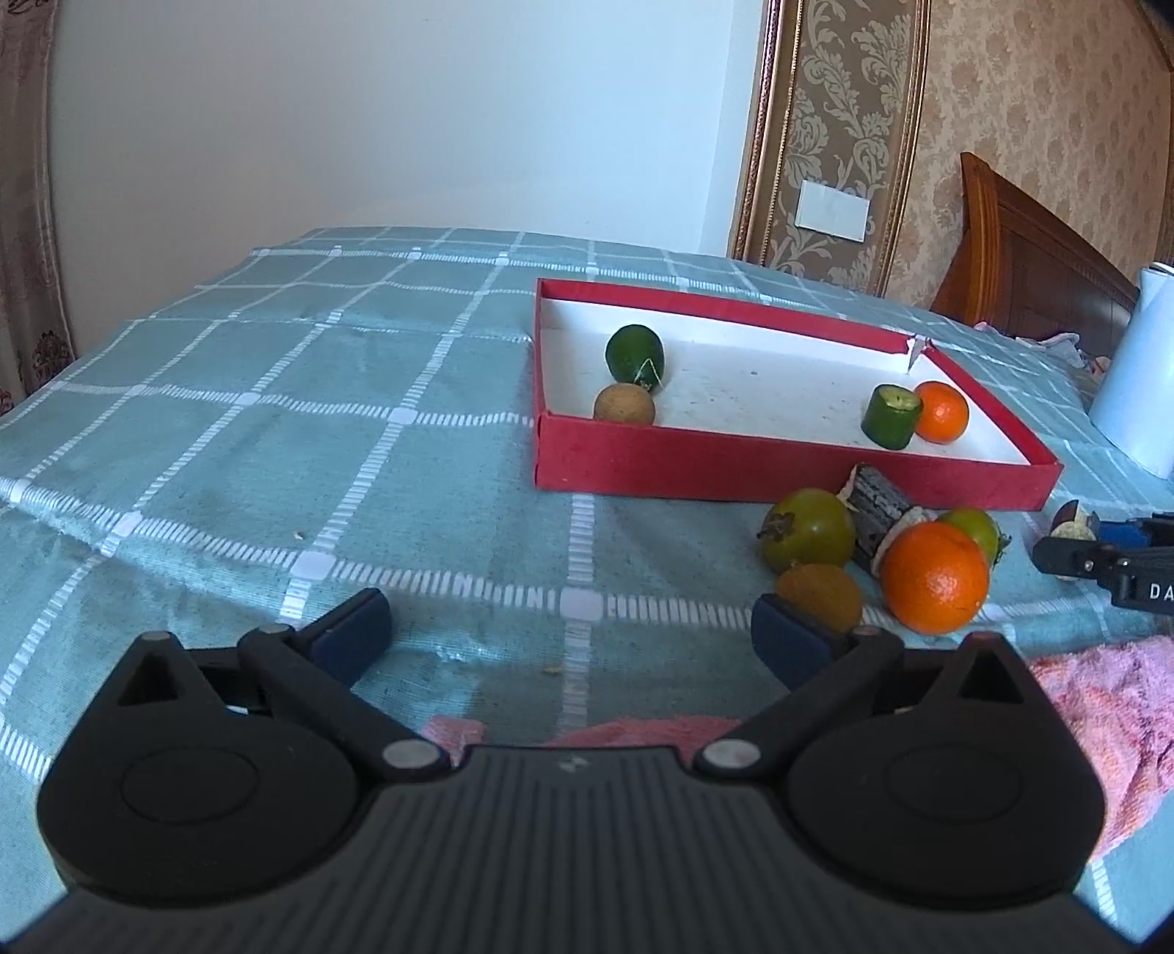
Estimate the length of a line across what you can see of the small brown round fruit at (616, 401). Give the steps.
Real size ≈ 2.5 cm
Opposite edges: (595, 400), (654, 405)
Size in pixels = √((654 − 595)² + (405 − 400)²) = 59 px
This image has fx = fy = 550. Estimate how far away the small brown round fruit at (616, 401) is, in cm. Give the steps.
Distance = focal length × real size ÷ size in pixels = 550 × 2.5 ÷ 59 = 23.3 cm
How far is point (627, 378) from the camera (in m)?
0.27
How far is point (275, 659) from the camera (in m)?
0.08
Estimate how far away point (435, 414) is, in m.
0.25
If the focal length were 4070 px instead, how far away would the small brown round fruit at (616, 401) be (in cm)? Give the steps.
Distance = focal length × real size ÷ size in pixels = 4070 × 2.5 ÷ 59 = 172.5 cm
